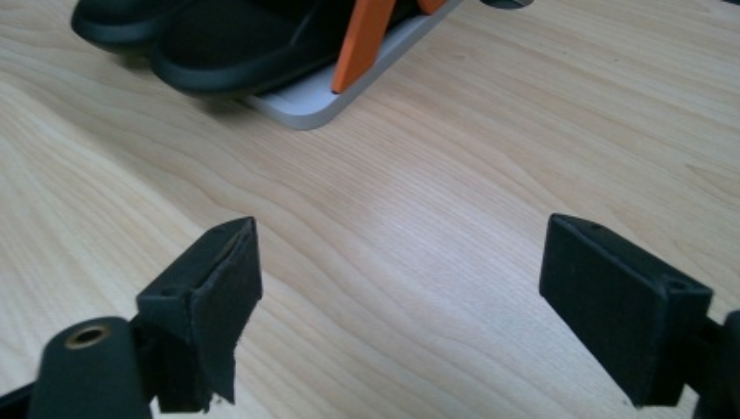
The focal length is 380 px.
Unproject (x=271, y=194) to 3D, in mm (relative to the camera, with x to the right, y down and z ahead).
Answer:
(-54, -9, 212)

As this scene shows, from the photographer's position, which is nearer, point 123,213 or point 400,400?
point 400,400

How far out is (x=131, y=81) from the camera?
27.0 cm

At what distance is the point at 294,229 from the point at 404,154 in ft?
0.257

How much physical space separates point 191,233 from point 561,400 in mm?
191

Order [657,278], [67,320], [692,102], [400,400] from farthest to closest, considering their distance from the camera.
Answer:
[692,102], [67,320], [400,400], [657,278]

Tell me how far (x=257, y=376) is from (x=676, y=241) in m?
0.211

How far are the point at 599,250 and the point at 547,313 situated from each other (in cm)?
10.7

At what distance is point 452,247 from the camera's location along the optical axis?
0.628ft

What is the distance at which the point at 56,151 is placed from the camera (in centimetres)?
23.6

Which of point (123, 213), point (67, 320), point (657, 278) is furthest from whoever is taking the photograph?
point (123, 213)

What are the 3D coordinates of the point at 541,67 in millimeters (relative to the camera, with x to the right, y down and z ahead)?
(121, -100, 263)

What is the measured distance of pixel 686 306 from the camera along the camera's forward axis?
63mm

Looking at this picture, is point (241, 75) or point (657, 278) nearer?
point (657, 278)

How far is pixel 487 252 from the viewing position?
18.9 cm

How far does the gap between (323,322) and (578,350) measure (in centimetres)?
11.2

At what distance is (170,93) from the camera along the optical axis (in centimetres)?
26.2

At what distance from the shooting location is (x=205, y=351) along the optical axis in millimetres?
67

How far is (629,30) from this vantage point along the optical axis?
0.282 m

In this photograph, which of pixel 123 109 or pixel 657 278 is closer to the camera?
pixel 657 278

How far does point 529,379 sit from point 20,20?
1.498 feet

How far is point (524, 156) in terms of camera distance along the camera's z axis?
0.221 metres

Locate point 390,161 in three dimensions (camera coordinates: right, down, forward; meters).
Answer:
(0.013, -0.029, 0.222)
